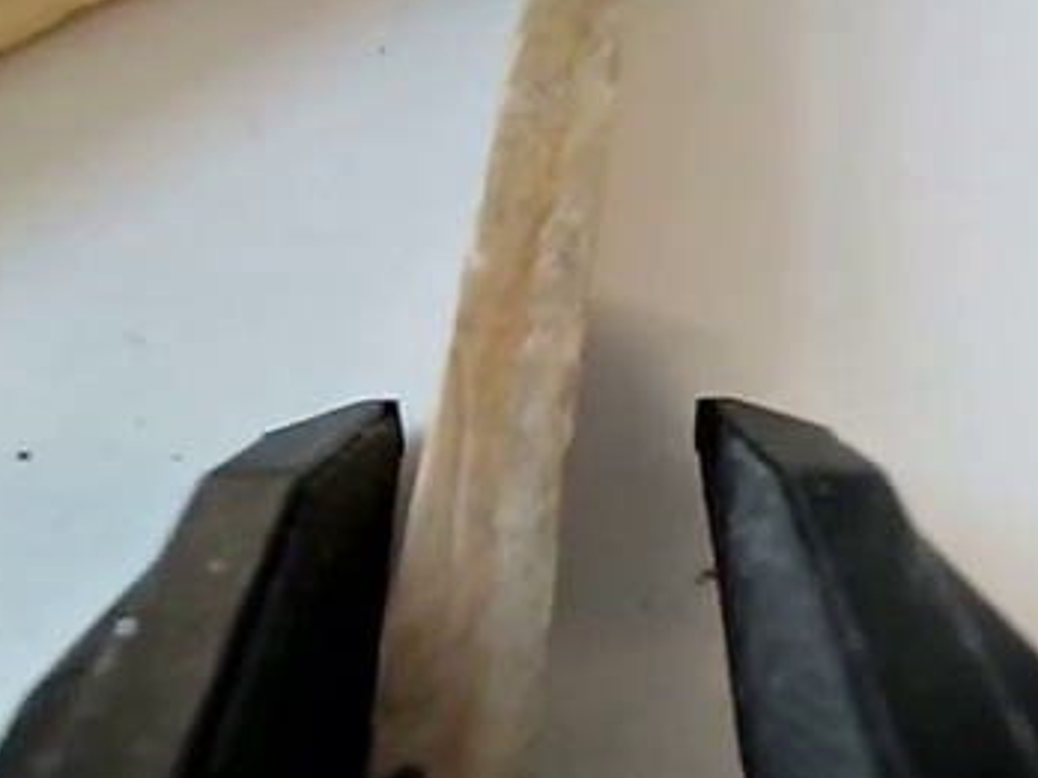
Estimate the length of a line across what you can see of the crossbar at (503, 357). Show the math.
True size ≈ 1.2 cm
Edge pixels: (449, 350), (579, 367)
Size in the image = √((579 − 449)² + (367 − 350)²) = 131 px
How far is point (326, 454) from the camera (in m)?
0.08
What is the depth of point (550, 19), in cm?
10.3
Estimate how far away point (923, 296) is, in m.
0.12
